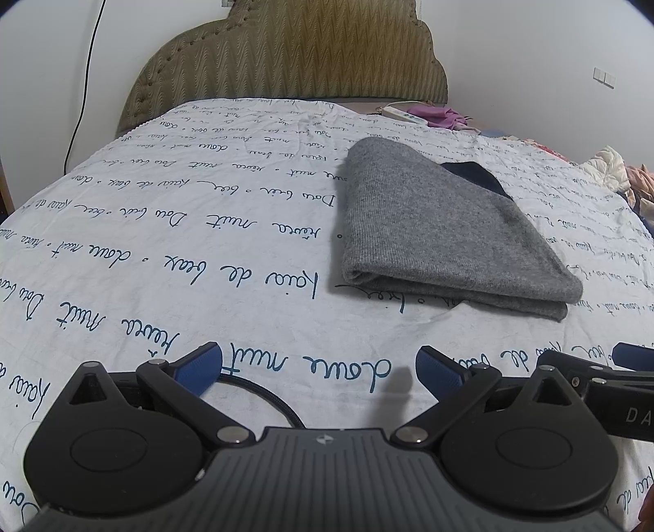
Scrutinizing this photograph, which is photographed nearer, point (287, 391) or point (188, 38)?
point (287, 391)

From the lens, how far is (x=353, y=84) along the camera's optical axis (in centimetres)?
126.8

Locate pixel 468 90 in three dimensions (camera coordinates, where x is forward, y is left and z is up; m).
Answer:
(1.811, -1.106, 1.397)

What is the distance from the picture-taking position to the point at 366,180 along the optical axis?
0.28 metres

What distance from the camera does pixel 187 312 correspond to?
7.07 inches

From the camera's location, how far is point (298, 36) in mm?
918

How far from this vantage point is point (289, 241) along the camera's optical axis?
0.25 metres

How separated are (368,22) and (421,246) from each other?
1465mm

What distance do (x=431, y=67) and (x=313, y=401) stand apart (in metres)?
2.17

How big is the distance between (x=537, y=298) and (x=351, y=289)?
0.495 feet

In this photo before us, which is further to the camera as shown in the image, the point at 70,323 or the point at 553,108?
the point at 553,108

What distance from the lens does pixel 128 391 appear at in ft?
0.26

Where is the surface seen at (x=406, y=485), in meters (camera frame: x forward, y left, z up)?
(0.046, -0.016, -0.039)

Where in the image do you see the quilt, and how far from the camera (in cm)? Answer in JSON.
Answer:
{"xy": [163, 245], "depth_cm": 22.7}

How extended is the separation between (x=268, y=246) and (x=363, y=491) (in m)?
0.21

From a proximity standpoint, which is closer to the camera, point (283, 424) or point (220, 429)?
point (220, 429)

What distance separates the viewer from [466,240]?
247 mm

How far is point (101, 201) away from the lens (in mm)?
271
